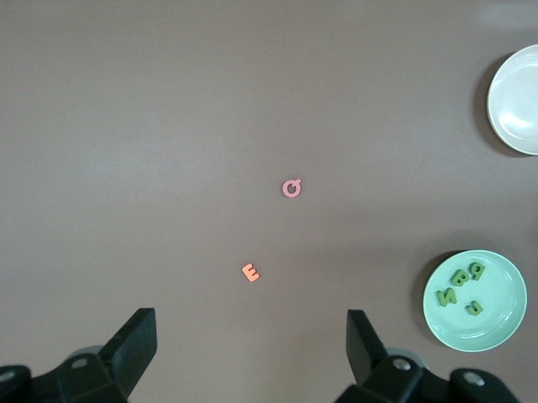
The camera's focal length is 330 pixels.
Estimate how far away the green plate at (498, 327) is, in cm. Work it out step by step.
Real size ≈ 19.7 cm
Edges: (475, 250), (475, 352)
Size in pixels = 352 - 250 = 102 px
Distance from the camera = focal length · real size / size in pixels = 330 · 19.7 / 102 = 63.7 cm
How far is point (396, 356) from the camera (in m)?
0.11
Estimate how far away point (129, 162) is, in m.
0.61
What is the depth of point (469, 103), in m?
0.61
